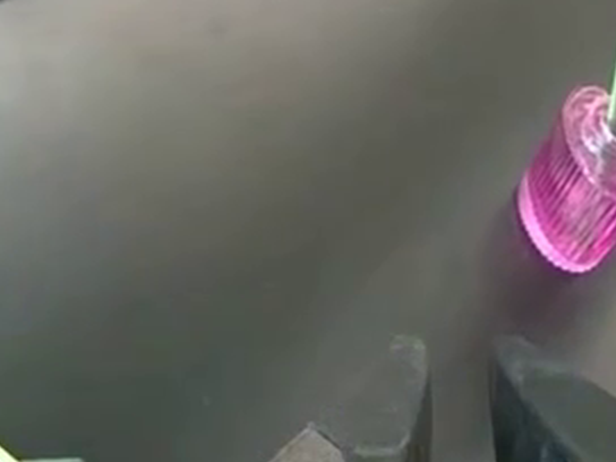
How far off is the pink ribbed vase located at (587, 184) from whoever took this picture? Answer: about 12.4 inches
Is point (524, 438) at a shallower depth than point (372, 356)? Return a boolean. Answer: true
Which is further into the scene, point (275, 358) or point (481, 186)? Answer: point (481, 186)
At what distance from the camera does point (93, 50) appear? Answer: about 16.1 inches
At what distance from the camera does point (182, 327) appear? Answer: about 13.1 inches
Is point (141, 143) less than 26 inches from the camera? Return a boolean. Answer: true
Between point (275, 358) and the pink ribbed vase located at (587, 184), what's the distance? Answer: about 6.3 inches
